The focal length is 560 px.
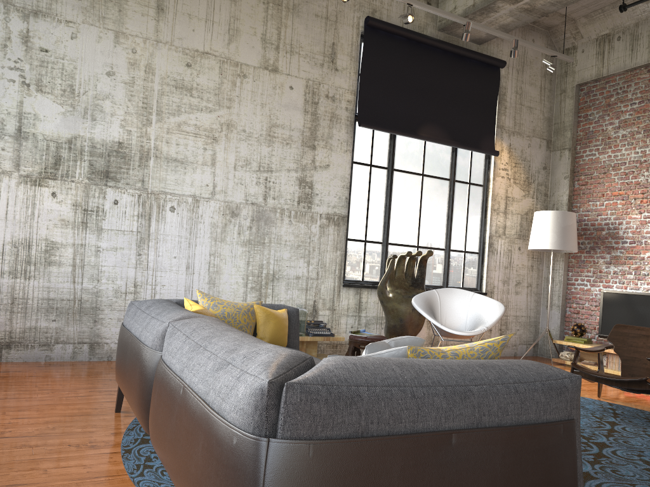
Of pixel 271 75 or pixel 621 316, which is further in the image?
pixel 621 316

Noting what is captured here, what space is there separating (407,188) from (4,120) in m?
4.96

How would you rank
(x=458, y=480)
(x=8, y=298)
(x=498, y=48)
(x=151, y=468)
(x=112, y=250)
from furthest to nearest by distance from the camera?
(x=498, y=48), (x=112, y=250), (x=8, y=298), (x=151, y=468), (x=458, y=480)

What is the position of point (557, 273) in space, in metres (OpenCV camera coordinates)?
(3.68, 0.19, 8.93)

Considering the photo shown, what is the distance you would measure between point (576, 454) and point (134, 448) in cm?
243

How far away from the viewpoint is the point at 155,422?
96.3 inches

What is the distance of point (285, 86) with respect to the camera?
6.93 m

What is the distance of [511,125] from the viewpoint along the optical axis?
8759 millimetres

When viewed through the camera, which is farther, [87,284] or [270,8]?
[270,8]

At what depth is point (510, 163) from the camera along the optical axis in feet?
28.7

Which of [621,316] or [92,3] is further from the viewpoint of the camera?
[621,316]

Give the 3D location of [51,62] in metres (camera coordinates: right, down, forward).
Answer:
(-2.77, -2.02, 5.70)

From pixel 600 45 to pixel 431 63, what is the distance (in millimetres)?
2774

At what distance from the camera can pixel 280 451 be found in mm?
1512

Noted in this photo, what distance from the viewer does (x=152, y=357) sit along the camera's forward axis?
284cm

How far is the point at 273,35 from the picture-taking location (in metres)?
6.84

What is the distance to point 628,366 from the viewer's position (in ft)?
18.4

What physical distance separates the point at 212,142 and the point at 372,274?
9.10 ft

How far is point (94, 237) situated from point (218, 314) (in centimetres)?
274

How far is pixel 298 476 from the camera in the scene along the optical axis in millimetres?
1510

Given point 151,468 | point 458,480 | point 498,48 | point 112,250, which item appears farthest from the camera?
point 498,48

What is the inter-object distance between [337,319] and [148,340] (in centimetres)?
451

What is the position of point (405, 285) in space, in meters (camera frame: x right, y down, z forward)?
(1.05, 0.30, 7.28)
